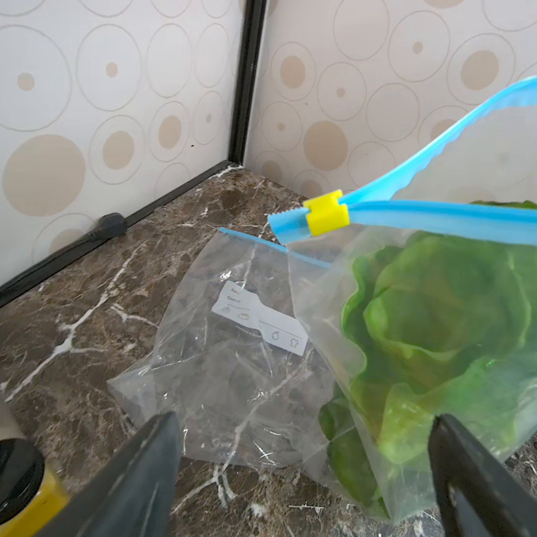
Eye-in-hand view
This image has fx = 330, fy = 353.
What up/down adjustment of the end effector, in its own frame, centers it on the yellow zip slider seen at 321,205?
Up: 3.4 centimeters
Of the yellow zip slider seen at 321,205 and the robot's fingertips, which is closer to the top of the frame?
The yellow zip slider seen at 321,205
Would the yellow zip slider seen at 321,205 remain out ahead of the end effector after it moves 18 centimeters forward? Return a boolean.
False
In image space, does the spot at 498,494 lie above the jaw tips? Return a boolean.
False
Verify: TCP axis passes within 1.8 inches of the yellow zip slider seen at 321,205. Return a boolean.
True
